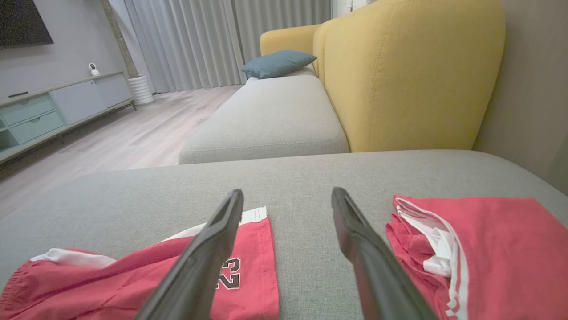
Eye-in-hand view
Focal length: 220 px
Judging by eye, pixel (413, 88) is 50.8 centimeters from the camera.
Between pixel (285, 100) and pixel (497, 26), the distance is 68.8 centimeters.
Of the two, pixel (467, 73) and pixel (285, 100), the farther is pixel (285, 100).
The distance from the camera to pixel (385, 157) is 45.8 centimeters.
From where the picture was taken, pixel (204, 89) is about 377.0 centimeters away.
Of pixel (497, 26) and pixel (70, 107), the one farther from the camera is pixel (70, 107).
